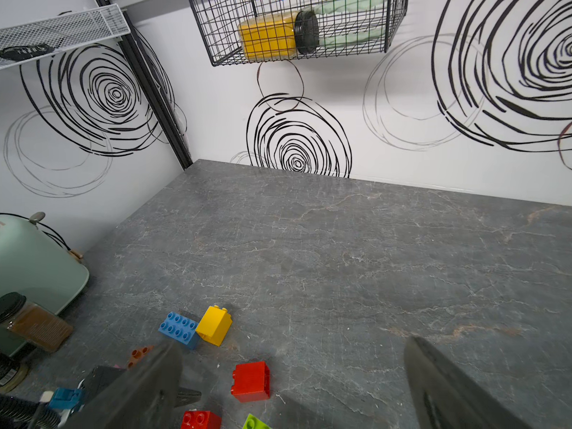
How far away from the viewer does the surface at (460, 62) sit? 38.3 centimeters
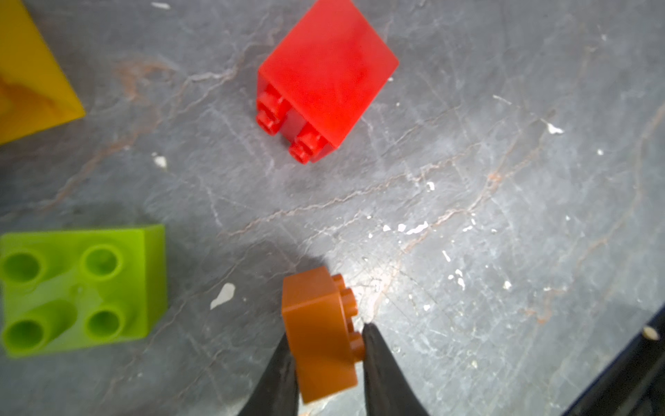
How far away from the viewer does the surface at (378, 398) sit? 6.5 centimeters
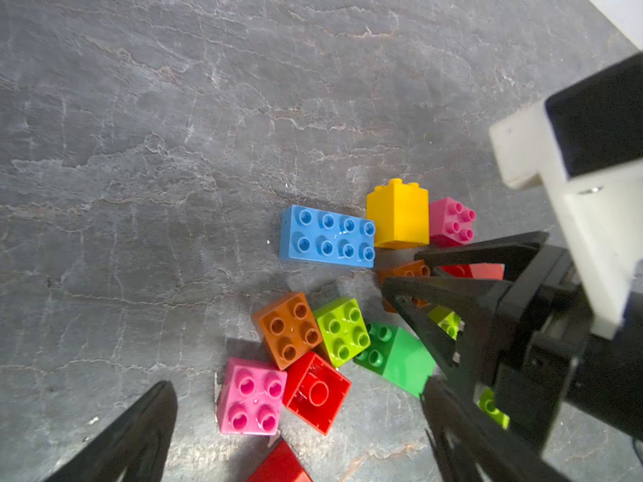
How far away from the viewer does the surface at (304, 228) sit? 16.9 centimeters
